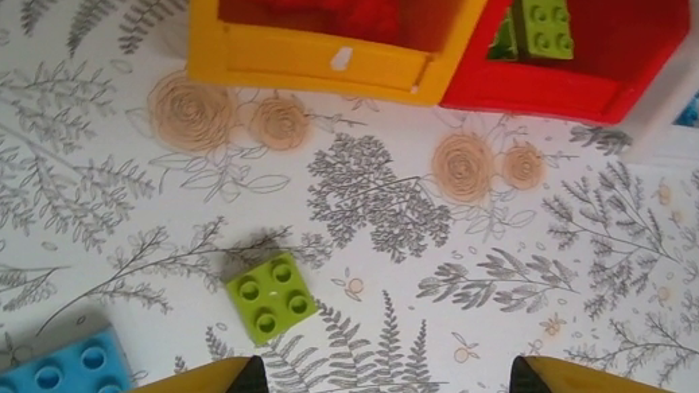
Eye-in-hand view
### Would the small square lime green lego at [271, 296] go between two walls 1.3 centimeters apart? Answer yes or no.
No.

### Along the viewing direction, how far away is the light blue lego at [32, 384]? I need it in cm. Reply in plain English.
The light blue lego at [32, 384] appears at a camera distance of 19.6 centimeters.

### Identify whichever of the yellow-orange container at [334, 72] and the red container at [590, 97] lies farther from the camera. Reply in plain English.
Between the yellow-orange container at [334, 72] and the red container at [590, 97], the more distant from the lens is the red container.

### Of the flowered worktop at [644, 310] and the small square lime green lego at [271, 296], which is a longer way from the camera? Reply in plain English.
Ranking the flowered worktop at [644, 310] and the small square lime green lego at [271, 296] by depth, the farther comes out as the flowered worktop.

